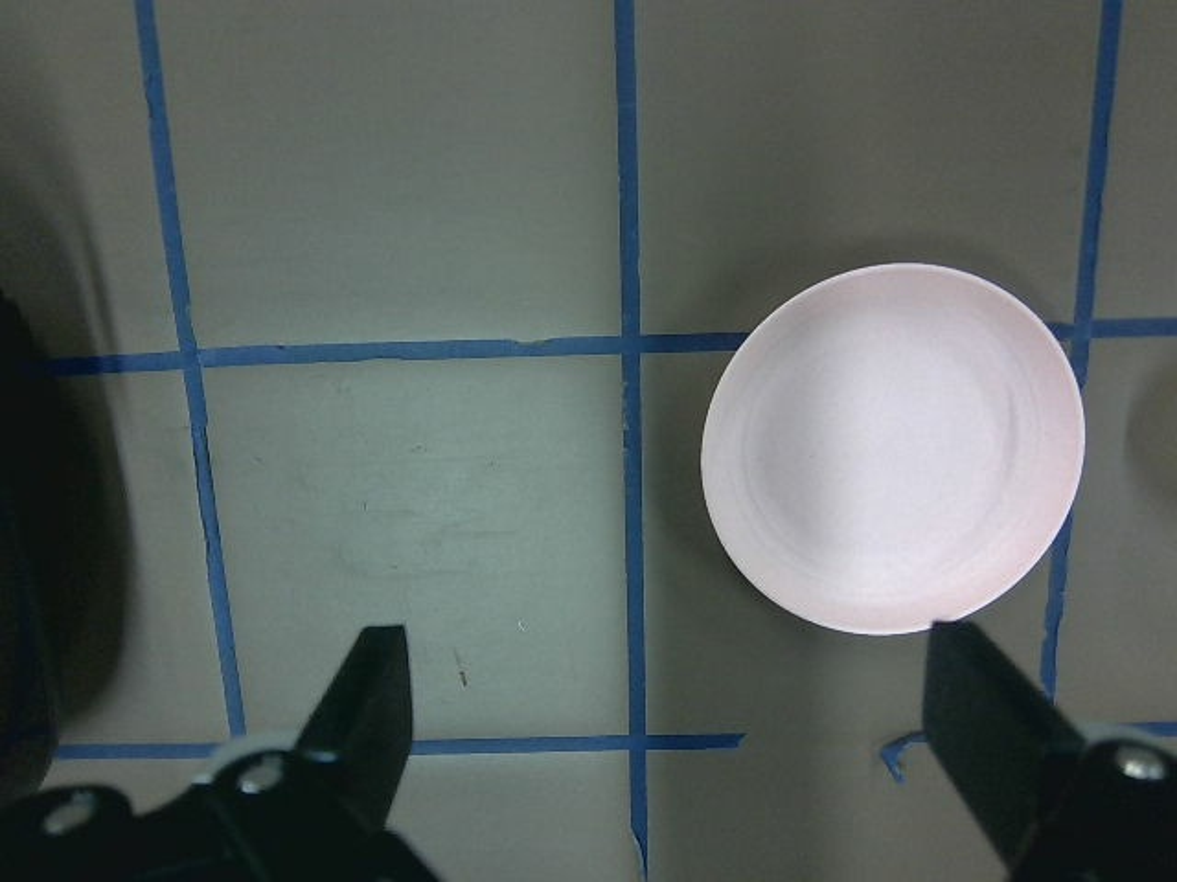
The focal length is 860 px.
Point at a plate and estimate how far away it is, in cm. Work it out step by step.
Pixel: (892, 432)
Edges: (755, 586), (1031, 310)
Apparent span = sqrt((1031 - 755)^2 + (586 - 310)^2) = 390 px
True span: about 19.8 cm
Depth = focal length * true span / apparent span = 860 * 19.8 / 390 = 43.7 cm
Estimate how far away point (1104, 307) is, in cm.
45.6
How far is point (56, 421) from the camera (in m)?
0.474
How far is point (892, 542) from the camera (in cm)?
48.0
